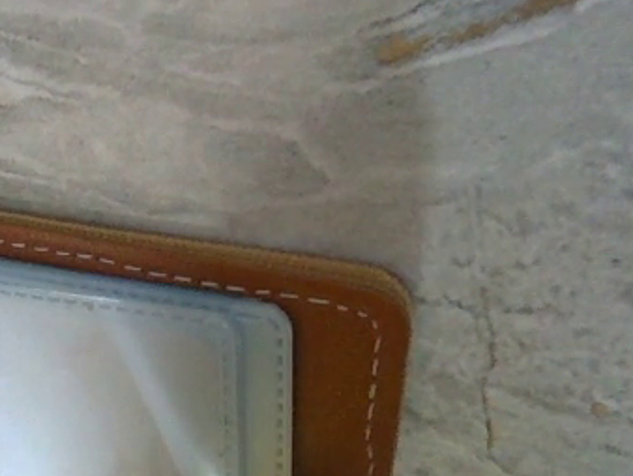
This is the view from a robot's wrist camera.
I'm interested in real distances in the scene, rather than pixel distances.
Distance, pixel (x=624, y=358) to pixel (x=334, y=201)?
3.2cm
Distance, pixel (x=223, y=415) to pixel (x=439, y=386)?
2.4cm
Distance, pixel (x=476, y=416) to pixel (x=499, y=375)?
0.6cm
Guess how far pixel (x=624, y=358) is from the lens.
7.5cm
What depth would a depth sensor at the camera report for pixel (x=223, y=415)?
8.2cm
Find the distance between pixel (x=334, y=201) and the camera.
7.5cm
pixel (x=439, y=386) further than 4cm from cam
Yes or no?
yes
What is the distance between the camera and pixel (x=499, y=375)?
7.9cm
